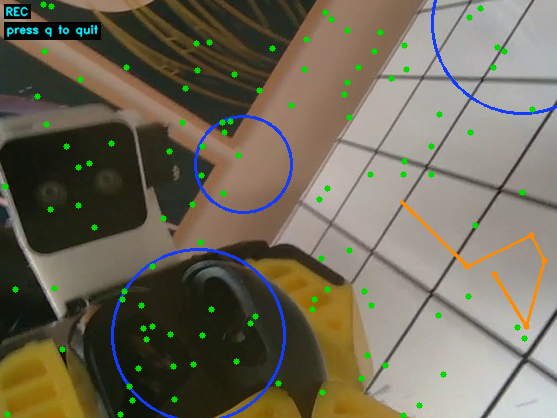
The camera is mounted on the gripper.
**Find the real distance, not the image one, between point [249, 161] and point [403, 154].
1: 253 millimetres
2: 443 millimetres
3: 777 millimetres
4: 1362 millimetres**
1

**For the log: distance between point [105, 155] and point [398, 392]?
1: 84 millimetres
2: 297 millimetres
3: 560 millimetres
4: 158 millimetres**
2

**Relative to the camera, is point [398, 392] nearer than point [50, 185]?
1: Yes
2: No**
2

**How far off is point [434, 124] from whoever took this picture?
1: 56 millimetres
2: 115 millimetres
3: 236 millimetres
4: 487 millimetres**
4

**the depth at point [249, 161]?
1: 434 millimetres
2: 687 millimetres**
2

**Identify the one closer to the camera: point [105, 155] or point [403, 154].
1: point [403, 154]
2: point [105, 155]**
2

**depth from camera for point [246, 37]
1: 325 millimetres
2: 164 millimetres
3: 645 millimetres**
3

